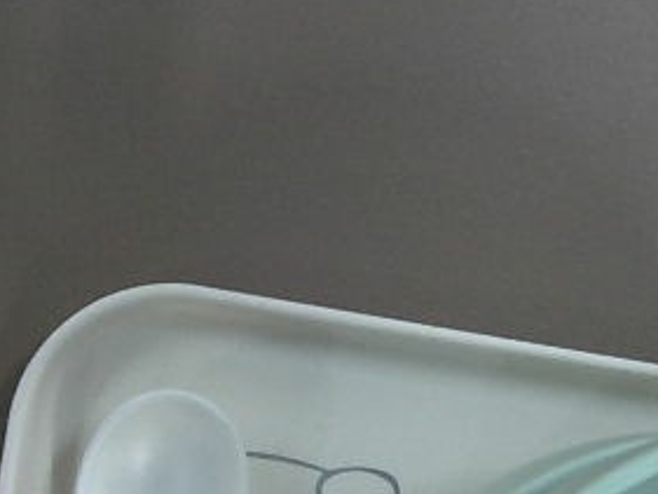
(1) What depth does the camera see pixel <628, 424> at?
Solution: 0.259 metres
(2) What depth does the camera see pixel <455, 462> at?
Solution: 0.253 metres
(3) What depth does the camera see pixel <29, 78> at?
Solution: 0.239 metres
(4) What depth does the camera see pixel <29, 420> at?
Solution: 0.230 metres
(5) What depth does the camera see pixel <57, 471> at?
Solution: 0.238 metres
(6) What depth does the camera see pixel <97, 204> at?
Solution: 0.241 metres
